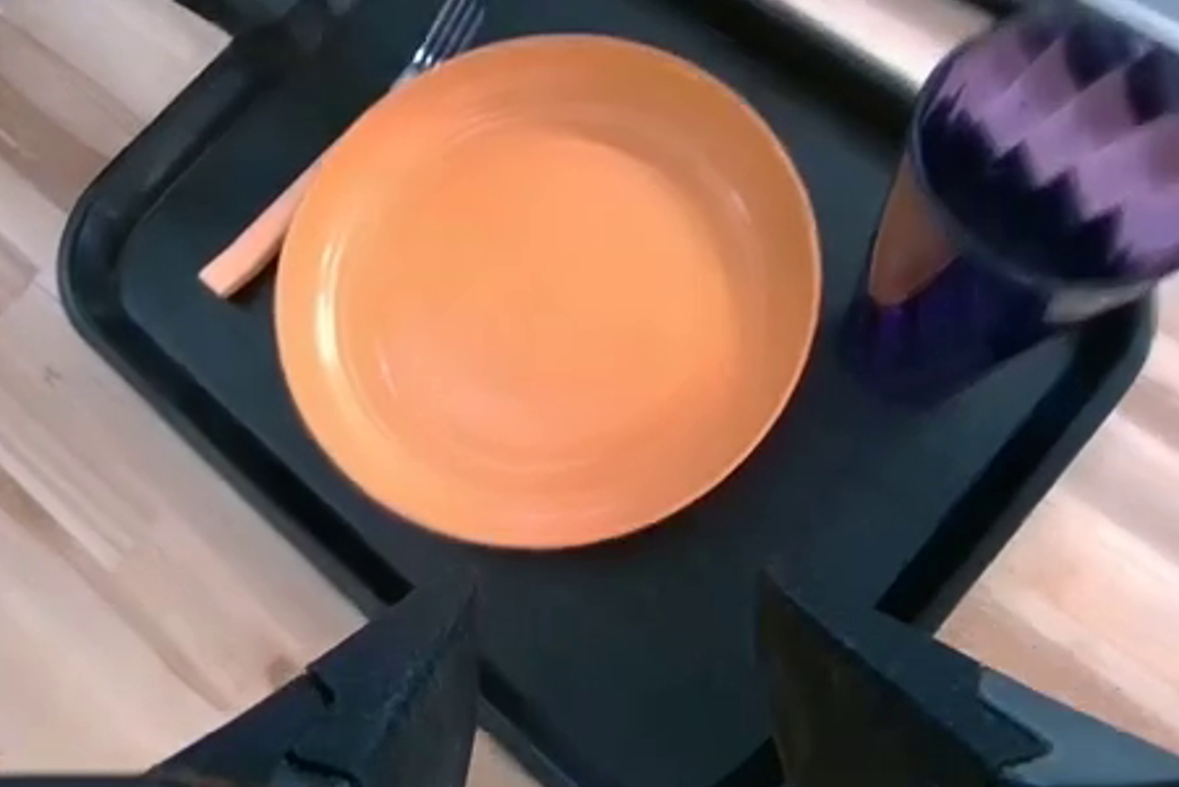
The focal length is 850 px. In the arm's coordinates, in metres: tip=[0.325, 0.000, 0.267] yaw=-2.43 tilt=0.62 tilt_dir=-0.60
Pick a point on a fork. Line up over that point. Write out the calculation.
Fork: pixel (260, 244)
Going straight down, the gripper lands at: (681, 640)
Gap right in the image ≈ -0.207 m
Gap up in the image ≈ 0.200 m
Image right, in the arm's axes = (cos(yaw), sin(yaw)) = (cos(-2.43), sin(-2.43)) = (-0.757, -0.653)
Image up, in the arm's axes = (-sin(yaw), cos(yaw)) = (0.653, -0.757)
Move = gap right × image right + gap up × image up = -0.207 × (-0.757, -0.653) + 0.200 × (0.653, -0.757) = (0.287, -0.016) m
New position = tip + move = (0.325, 0.000) + (0.287, -0.016) = (0.612, -0.016) m
Distance to move = √(0.287² + (-0.016)²) = 0.287 m
Lined up before the move (within 0.02 m)? 0.287 ≥ 0.02, so no
